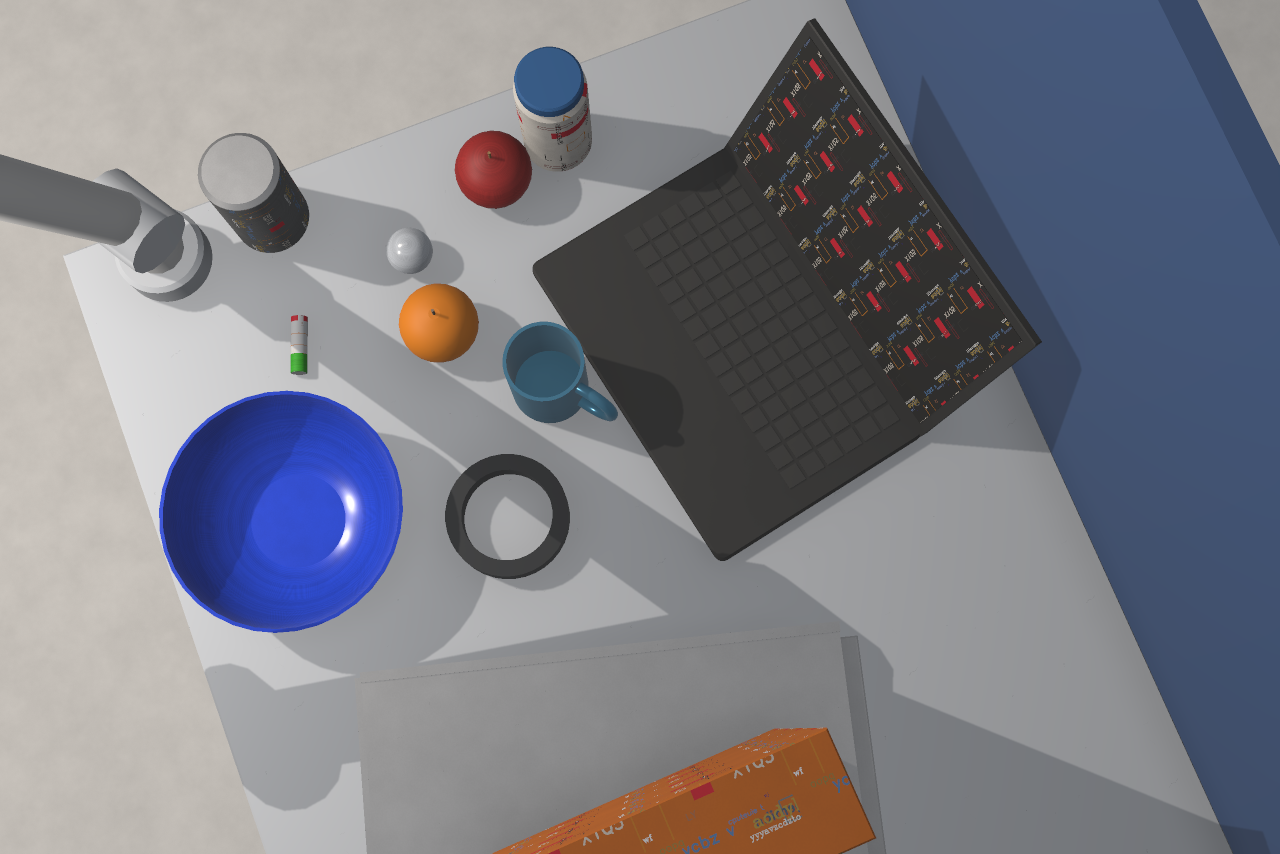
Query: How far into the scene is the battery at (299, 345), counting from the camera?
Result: Its depth is about 1.34 m.
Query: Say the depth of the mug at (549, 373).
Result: The camera is 1.35 m from the mug at (549, 373).
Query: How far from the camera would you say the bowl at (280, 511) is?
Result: 1.33 m from the camera.
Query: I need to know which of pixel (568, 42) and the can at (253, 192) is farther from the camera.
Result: Pixel (568, 42).
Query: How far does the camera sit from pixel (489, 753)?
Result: Estimated at 0.95 m.
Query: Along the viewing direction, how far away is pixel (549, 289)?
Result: About 1.35 m from the camera.
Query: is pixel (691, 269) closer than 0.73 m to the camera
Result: No.
